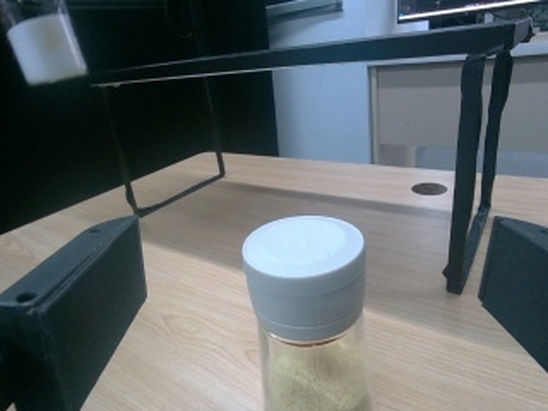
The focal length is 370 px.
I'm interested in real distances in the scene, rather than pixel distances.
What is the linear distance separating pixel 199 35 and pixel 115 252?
1.909 metres

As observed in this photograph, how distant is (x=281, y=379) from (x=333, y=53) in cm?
29.7

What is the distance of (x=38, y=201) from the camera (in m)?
1.302

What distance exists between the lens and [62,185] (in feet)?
4.477

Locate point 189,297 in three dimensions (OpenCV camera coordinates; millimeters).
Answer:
(-100, 108, 441)

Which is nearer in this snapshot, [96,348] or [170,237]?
[96,348]

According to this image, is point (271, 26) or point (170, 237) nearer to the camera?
point (170, 237)

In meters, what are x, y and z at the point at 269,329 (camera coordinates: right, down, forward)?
(-0.002, 0.069, 0.207)

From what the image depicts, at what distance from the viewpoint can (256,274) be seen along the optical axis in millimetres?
196

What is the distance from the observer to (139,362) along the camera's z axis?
1.148ft

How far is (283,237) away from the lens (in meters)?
0.218

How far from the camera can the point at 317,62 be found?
14.87 inches

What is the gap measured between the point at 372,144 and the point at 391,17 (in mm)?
655

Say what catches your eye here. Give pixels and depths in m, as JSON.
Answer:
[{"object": "jar", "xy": [305, 290], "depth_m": 0.186}]

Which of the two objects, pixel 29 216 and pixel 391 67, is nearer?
pixel 29 216

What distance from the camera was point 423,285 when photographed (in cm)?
41.1

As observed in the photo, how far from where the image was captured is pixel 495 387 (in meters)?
0.281

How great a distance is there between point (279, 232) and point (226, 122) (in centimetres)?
180.1
